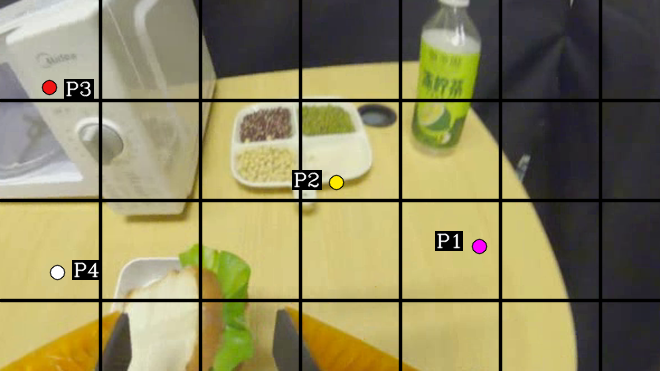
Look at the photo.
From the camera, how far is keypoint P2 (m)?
0.383 metres.
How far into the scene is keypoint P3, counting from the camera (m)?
0.189 metres.
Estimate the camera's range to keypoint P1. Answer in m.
0.323 metres.
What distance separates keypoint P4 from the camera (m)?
0.276 metres.
